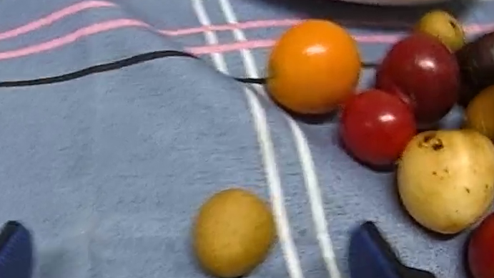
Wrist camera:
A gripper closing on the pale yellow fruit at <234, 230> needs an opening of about 2.4 centimetres.
